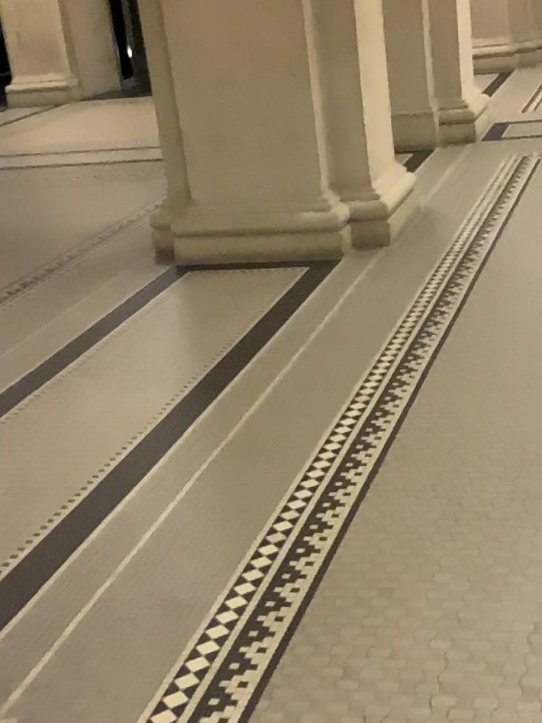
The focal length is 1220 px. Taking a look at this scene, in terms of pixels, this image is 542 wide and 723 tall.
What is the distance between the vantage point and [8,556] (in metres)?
3.03

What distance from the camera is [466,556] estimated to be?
109 inches

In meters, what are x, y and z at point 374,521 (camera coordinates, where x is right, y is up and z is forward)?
(0.26, -0.40, 2.99)

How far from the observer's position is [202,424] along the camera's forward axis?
3784mm

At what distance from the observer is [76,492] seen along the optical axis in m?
3.38

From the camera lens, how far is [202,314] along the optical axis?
194 inches

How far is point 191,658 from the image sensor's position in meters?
2.50

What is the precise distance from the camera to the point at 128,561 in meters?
2.95

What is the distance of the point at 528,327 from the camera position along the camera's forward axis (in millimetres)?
4227

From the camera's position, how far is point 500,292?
4.65 m
